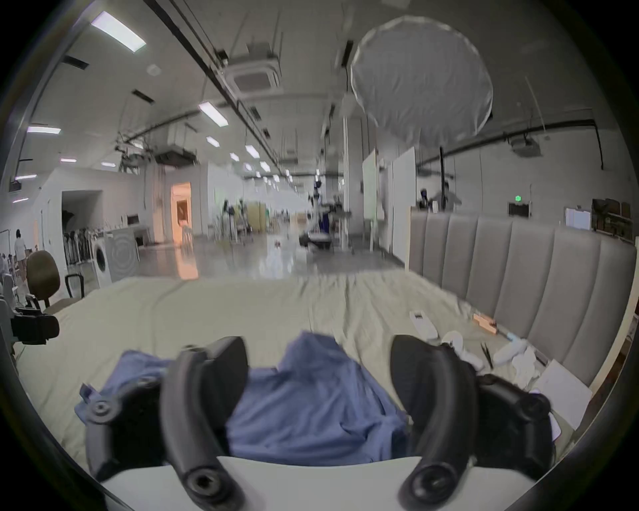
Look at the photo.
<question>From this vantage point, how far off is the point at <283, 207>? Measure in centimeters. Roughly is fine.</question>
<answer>Approximately 709 centimeters.</answer>
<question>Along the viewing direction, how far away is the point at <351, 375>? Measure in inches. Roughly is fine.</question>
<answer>Approximately 14 inches.</answer>
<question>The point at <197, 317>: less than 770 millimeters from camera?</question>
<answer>Yes.</answer>
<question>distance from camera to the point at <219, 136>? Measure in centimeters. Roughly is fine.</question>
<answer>Approximately 578 centimeters.</answer>
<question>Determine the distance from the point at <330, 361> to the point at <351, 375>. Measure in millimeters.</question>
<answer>Approximately 60 millimeters.</answer>
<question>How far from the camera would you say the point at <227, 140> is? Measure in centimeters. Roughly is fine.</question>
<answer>Approximately 604 centimeters.</answer>
